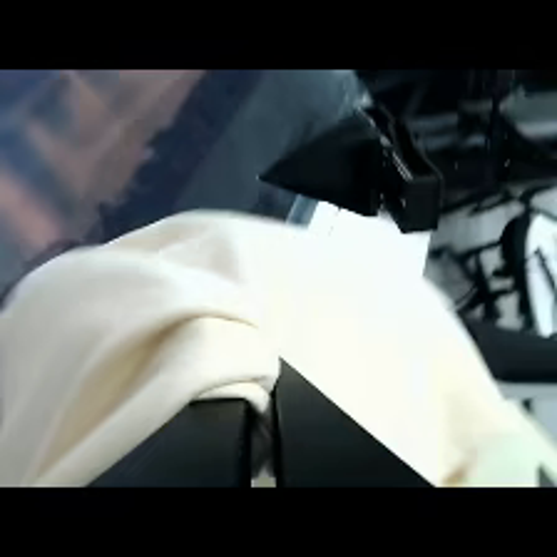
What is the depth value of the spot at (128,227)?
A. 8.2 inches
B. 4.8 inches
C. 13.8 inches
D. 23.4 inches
D.
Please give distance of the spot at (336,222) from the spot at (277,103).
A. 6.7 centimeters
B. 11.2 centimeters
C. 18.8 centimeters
C.
